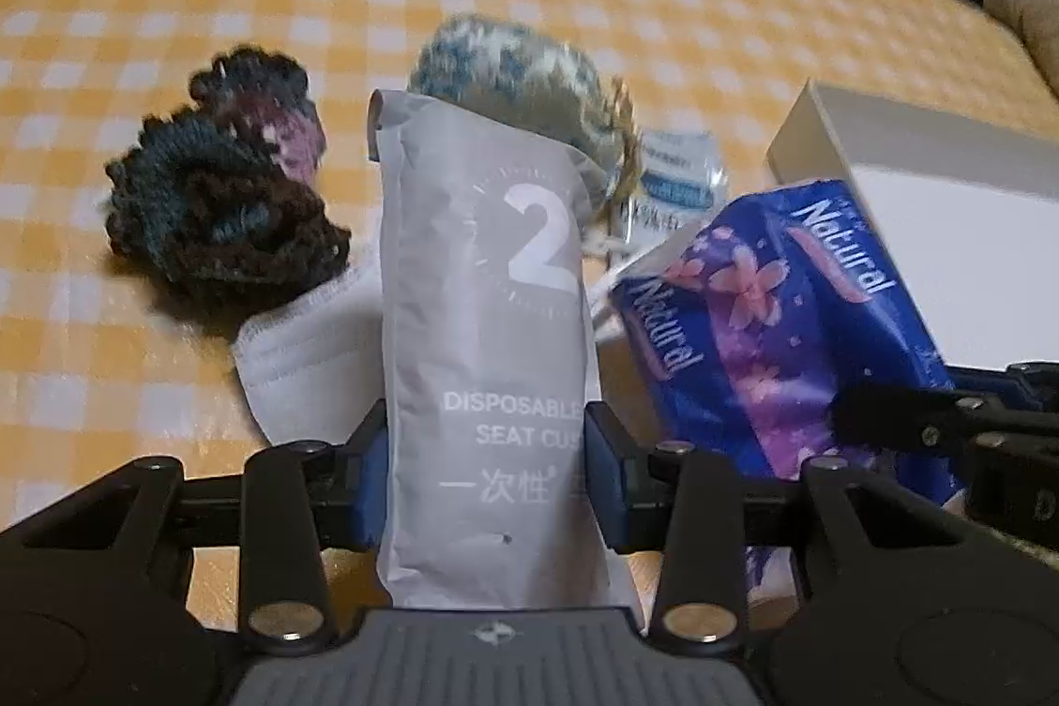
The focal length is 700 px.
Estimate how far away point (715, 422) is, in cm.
19.4
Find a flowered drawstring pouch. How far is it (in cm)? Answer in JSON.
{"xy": [503, 82], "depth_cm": 25.9}
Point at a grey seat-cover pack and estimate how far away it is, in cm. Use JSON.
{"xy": [485, 318], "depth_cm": 13.5}
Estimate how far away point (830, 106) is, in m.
0.330
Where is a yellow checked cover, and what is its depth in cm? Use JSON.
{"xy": [25, 38], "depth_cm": 27.8}
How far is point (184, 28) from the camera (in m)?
0.306
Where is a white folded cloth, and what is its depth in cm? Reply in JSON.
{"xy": [308, 367], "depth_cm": 21.3}
